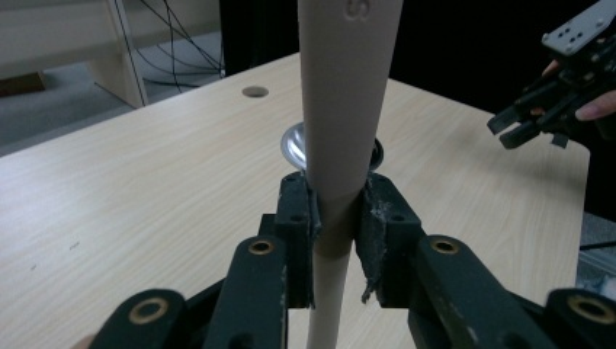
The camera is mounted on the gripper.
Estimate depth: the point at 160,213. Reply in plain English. It's 0.335 m away.
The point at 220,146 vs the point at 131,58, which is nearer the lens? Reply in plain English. the point at 220,146
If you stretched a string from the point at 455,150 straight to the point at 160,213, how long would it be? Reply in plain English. Best guess: 0.426 m.
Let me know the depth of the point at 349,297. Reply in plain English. Roughly 0.282 m.
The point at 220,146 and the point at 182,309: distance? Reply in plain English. I'd say 0.399 m.
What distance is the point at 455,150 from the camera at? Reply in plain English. It's roughly 0.492 m from the lens.
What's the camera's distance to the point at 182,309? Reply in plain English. 0.057 m, roughly.
